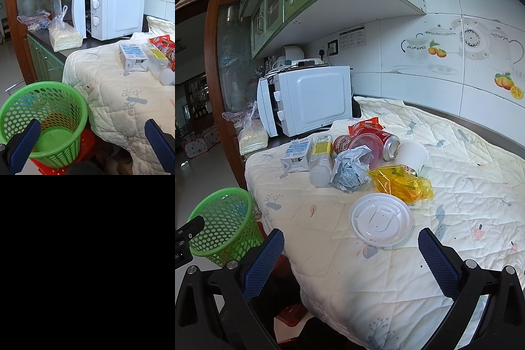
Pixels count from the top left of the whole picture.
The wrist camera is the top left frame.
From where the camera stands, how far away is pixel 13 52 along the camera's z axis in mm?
2503

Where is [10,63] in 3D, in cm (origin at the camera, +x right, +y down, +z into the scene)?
(-146.9, -45.0, 210.1)

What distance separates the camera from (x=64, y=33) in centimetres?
46.2

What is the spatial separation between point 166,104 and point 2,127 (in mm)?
420

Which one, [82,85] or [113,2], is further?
[113,2]

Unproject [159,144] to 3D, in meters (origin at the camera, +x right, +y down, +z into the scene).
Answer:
(0.054, 0.044, 0.079)

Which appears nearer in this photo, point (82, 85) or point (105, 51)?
point (82, 85)

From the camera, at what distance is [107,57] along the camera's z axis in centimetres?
40.5

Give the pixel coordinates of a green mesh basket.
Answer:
(43,122)

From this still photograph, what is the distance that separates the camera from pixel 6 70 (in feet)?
6.209

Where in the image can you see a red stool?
(68,166)

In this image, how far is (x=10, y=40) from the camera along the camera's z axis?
3.323 m

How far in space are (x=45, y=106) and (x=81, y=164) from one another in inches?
10.08

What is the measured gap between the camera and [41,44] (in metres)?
0.674

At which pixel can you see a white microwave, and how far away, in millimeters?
(112, 11), 450 millimeters

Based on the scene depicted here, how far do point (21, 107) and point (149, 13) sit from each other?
0.790 m

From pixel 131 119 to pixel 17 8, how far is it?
3.894 feet

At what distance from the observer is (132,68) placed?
331 millimetres

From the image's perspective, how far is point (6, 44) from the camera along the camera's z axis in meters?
3.083
